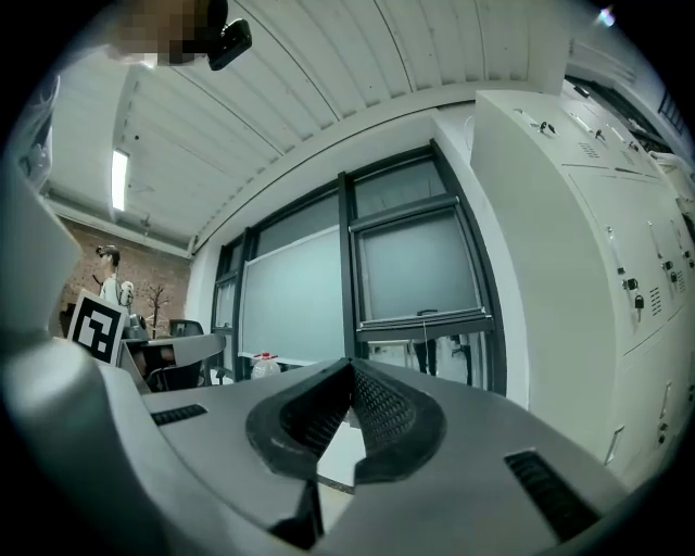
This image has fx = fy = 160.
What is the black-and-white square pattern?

It is a printed fiducial marker.

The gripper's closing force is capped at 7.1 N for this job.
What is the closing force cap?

The closing force is capped at 7.1 N.

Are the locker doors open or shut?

Shut

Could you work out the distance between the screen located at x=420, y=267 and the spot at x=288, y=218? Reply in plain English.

Somewhere around 6 feet.

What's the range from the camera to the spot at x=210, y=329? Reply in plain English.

Close to 7 feet.

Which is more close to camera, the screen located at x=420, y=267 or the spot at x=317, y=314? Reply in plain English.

The screen located at x=420, y=267 is the nearer one.

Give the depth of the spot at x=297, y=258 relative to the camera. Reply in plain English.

It's roughly 5 feet from the lens.

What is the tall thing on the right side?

It is a pale metal locker cabinet with keys in its locks.

